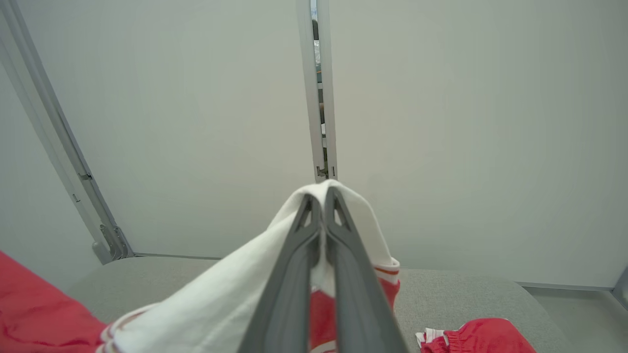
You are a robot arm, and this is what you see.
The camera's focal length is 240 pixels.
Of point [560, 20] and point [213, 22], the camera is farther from point [213, 22].
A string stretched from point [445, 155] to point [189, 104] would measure 837 mm.
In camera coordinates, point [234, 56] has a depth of 726 mm.
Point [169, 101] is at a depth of 813 mm.
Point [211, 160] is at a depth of 876 mm.
